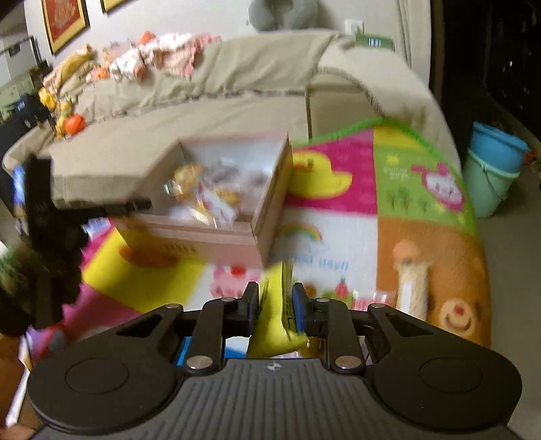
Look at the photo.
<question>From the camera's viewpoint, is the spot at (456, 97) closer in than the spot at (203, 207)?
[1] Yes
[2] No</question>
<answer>[2]</answer>
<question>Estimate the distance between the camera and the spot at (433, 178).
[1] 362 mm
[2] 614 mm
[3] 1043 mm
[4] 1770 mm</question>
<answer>[1]</answer>
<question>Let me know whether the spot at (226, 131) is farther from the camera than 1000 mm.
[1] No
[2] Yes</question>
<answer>[1]</answer>
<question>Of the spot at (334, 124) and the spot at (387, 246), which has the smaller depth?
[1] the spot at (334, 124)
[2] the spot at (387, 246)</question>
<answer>[2]</answer>
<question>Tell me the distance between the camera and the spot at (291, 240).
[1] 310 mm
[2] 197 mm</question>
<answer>[1]</answer>
